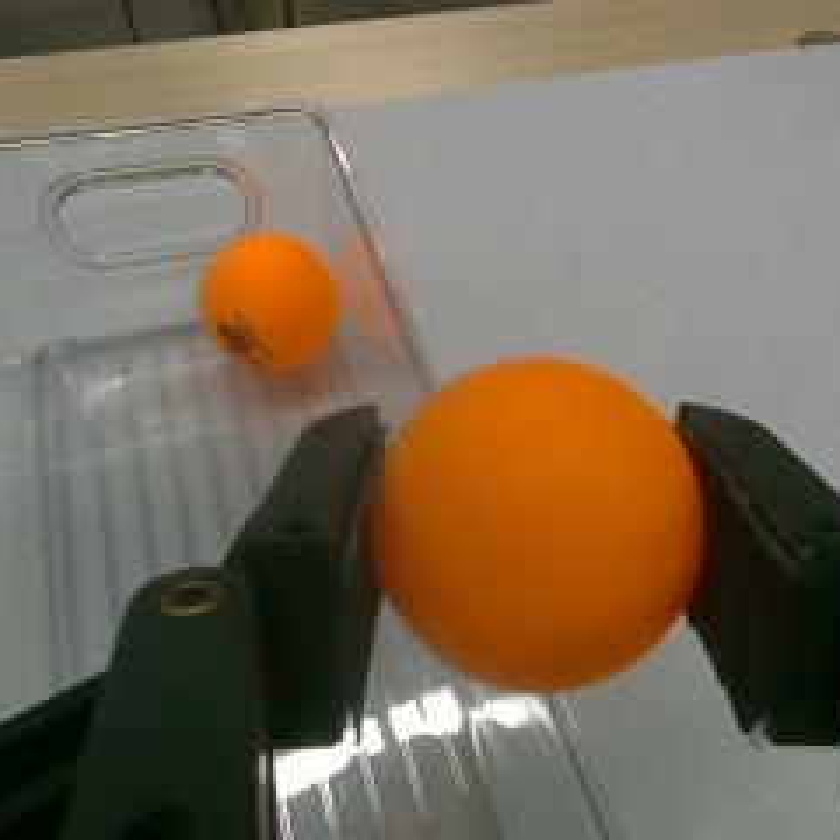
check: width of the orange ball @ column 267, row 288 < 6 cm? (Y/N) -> Y
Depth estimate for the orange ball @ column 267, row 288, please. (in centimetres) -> Roughly 21.2 cm
